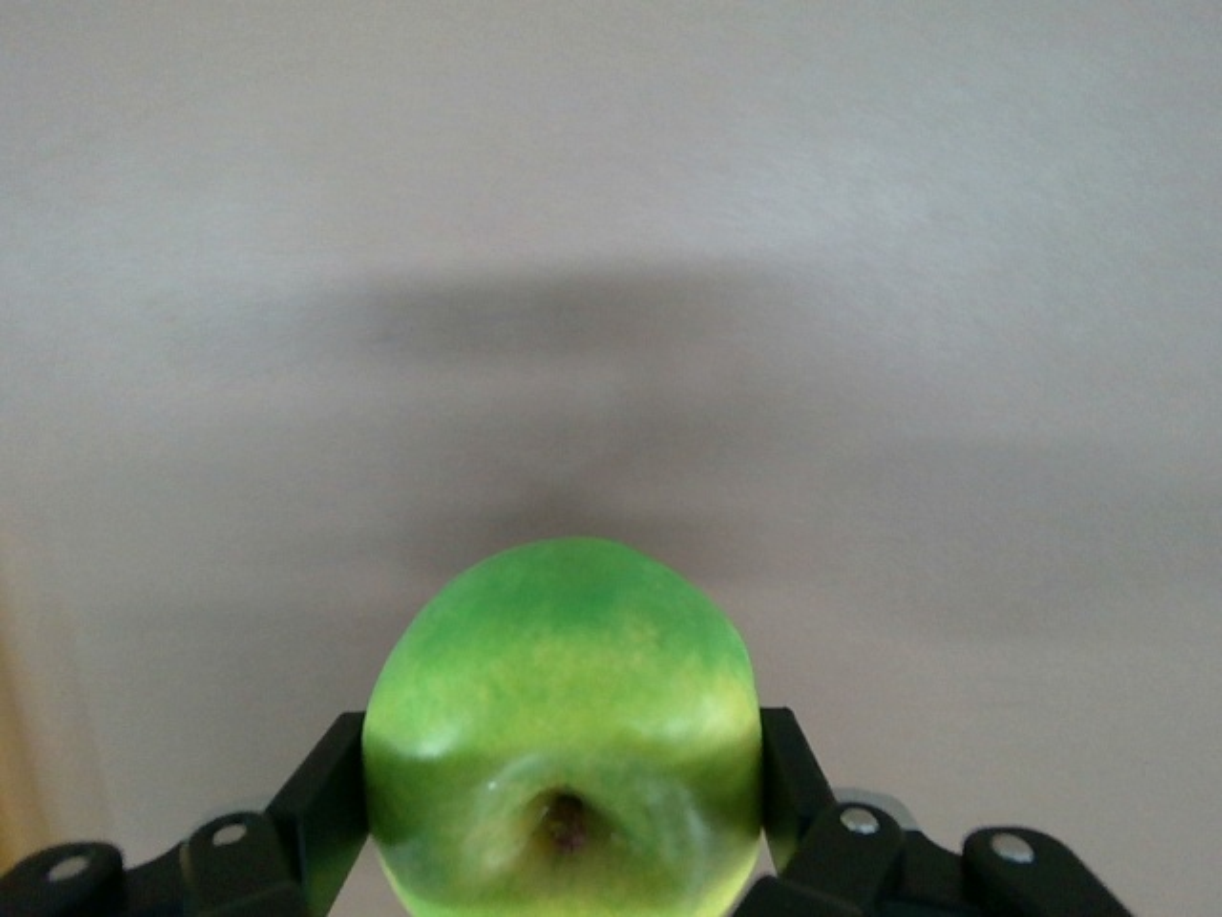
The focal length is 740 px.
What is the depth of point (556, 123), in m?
0.263
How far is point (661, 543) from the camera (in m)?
0.298
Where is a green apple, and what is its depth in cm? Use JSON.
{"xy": [562, 740], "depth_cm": 12.2}
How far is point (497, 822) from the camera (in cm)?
12.5
